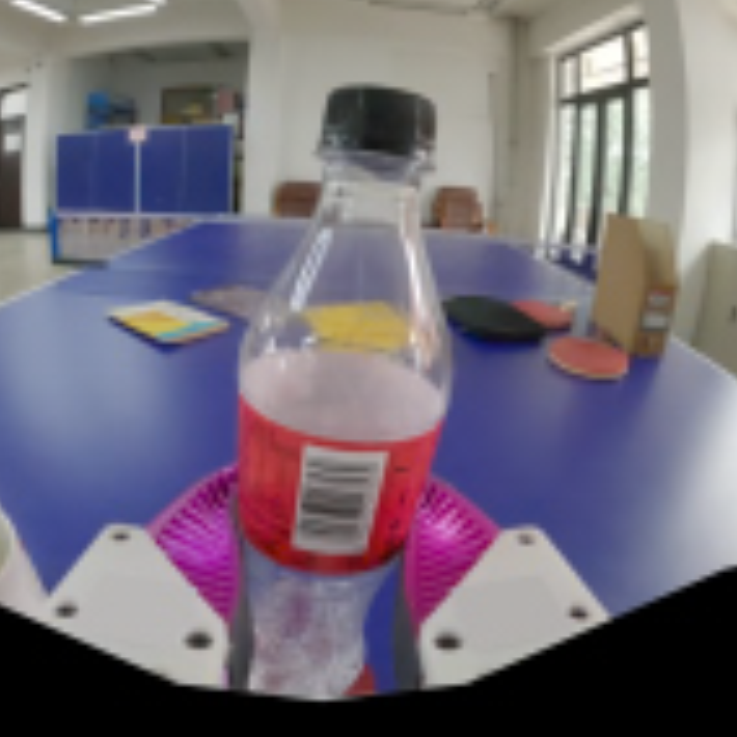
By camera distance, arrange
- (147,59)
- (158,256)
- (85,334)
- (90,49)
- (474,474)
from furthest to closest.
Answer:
1. (147,59)
2. (90,49)
3. (158,256)
4. (85,334)
5. (474,474)

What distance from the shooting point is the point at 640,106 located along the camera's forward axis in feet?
10.993

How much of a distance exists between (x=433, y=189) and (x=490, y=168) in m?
0.930

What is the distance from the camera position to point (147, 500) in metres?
0.353

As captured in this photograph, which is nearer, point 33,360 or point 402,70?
point 33,360

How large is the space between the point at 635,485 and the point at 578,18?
5.542m

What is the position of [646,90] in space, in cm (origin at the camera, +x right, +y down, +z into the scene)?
(287.9, -252.9, 320.4)

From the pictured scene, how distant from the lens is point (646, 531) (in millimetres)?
347

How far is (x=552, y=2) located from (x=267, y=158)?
450.4 centimetres

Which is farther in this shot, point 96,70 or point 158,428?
point 96,70

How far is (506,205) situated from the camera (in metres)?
6.231

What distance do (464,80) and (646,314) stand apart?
6.155 meters

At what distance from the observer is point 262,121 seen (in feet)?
17.120

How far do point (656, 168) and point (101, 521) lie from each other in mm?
3682

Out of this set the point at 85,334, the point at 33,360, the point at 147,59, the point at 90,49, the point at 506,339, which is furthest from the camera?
the point at 147,59

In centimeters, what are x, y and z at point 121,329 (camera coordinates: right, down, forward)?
(-42.5, -5.5, 70.4)

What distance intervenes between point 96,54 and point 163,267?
8.519 meters

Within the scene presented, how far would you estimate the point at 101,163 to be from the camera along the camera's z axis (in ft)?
17.430

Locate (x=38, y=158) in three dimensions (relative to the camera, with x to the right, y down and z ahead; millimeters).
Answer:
(-5392, -3237, 5373)

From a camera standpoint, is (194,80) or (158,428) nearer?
(158,428)

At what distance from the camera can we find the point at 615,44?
3557 mm

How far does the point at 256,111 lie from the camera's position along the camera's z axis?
5158 millimetres

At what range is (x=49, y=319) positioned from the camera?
2.302 feet
